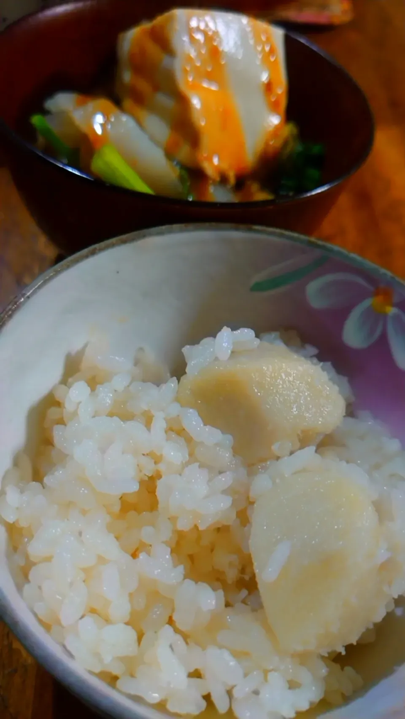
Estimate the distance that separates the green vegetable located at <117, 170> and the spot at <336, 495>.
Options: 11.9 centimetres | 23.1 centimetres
11.9 centimetres
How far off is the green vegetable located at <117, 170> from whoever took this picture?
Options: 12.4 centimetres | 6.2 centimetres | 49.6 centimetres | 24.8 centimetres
24.8 centimetres
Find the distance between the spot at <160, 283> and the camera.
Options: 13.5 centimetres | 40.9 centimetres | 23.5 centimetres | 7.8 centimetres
23.5 centimetres
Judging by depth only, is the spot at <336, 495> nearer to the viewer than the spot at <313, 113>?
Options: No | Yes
Yes
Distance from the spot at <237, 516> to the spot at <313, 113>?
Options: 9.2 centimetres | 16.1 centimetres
16.1 centimetres
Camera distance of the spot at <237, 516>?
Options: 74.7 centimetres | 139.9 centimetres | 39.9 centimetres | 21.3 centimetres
21.3 centimetres
